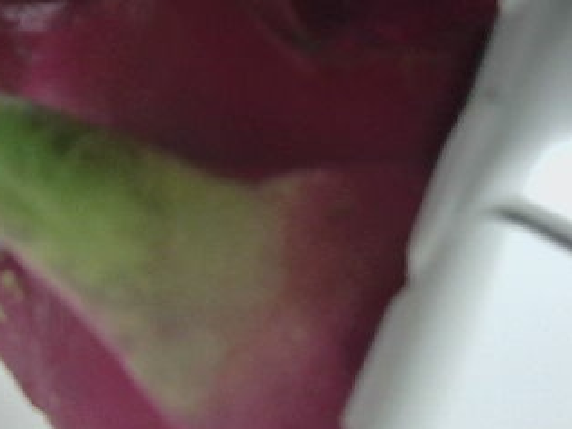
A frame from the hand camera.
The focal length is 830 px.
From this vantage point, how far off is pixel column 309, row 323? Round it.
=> approximately 7 cm
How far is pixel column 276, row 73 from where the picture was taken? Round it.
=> approximately 8 cm
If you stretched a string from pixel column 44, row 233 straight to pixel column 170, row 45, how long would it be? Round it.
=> approximately 2 cm
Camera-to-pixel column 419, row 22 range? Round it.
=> approximately 8 cm
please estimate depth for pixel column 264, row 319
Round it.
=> approximately 8 cm
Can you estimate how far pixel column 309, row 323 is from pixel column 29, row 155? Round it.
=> approximately 3 cm
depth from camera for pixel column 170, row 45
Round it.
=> approximately 9 cm
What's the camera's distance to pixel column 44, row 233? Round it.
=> approximately 8 cm
